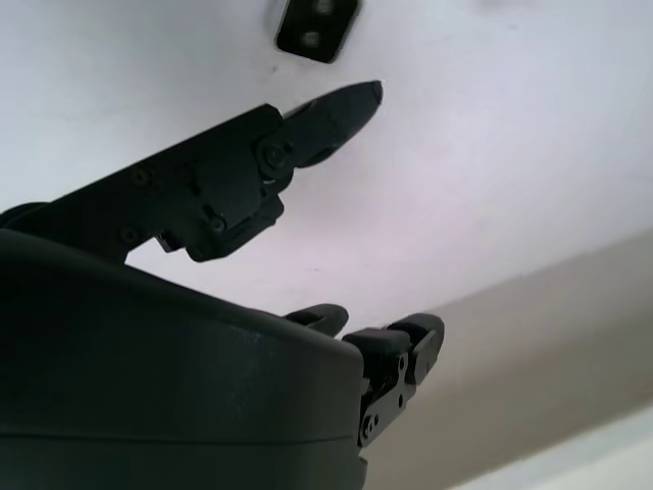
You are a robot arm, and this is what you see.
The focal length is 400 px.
<question>Which is the more faraway one, the point at (390, 77) or the point at (416, 448)?</question>
<answer>The point at (416, 448).</answer>
<question>which one is more distant the point at (392, 147) or the point at (354, 295)</question>
<answer>The point at (354, 295).</answer>
<question>how about the point at (355, 183), is it farther than 91cm from the camera
Return a boolean.</question>
<answer>False</answer>
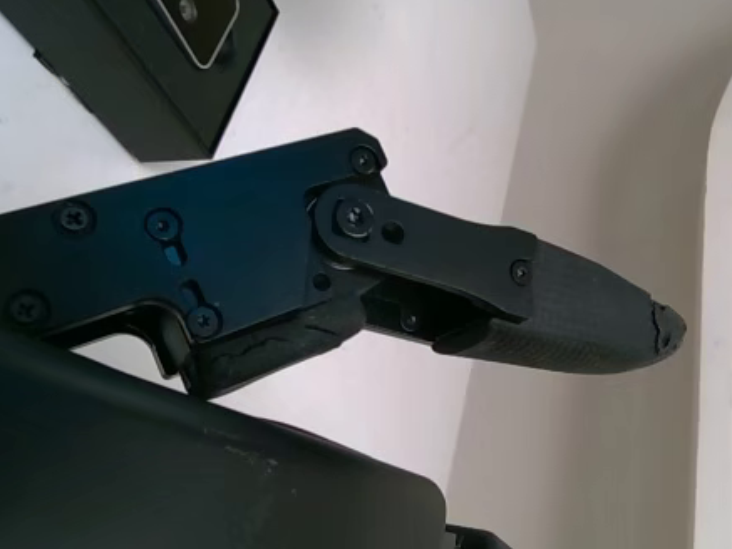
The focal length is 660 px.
<question>Which is the more faraway one, the point at (551, 89) or the point at (111, 292)?</question>
<answer>The point at (551, 89).</answer>
<question>which one is more distant the point at (10, 255) or the point at (610, 71)</question>
<answer>The point at (610, 71).</answer>
<question>how about the point at (208, 533), is it farther than 4cm from the camera
Return a boolean.</question>
<answer>True</answer>
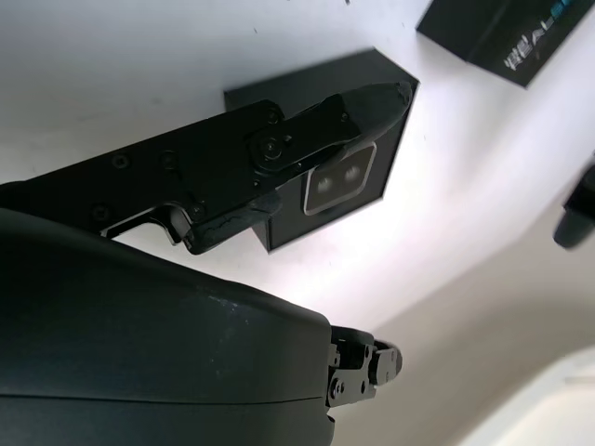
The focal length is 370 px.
<question>Which is the more faraway one, the point at (436, 107) or the point at (213, 328)?</question>
<answer>The point at (436, 107).</answer>
<question>which one is more distant the point at (541, 19) or the point at (228, 38)</question>
<answer>The point at (541, 19).</answer>
<question>how about the point at (113, 316), is it farther than 10cm from the camera
Return a boolean.</question>
<answer>False</answer>
